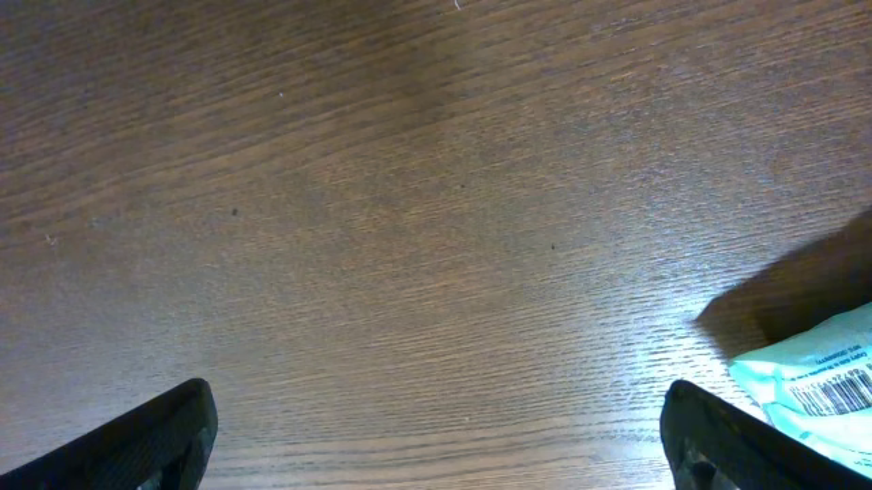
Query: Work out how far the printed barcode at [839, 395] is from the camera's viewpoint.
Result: 152 mm.
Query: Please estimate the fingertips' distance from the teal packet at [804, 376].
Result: 148 mm.
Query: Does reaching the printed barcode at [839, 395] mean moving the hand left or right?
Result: Right.
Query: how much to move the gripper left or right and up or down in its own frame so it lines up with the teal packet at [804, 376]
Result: 133 mm right and 38 mm down.
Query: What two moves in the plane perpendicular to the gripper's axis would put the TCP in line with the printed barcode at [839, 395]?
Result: 141 mm right and 40 mm down.
